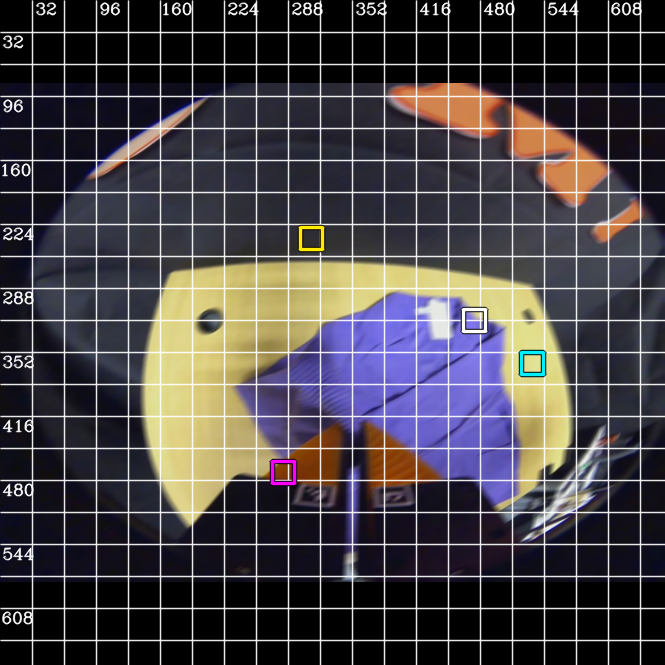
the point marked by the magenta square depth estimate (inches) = 3
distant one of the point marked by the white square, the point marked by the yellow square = point marked by the white square
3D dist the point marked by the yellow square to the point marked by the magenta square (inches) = 16
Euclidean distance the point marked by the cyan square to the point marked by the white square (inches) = 11
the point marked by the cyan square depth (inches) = 18
